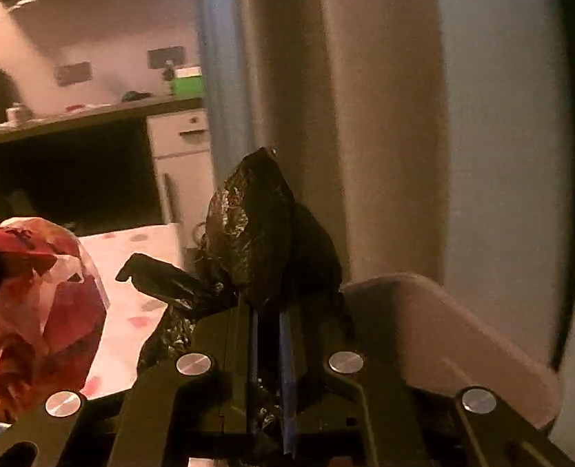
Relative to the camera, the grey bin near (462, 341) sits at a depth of 33.5 cm.
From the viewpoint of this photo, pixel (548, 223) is 23.6 cm away.
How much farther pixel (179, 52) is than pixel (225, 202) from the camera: 170.8 cm.
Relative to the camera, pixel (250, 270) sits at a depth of 10.9 cm.
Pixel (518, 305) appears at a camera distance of 27.6 cm.
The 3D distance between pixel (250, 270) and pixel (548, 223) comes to 21.7 cm.
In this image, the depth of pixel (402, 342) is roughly 42.0 cm.
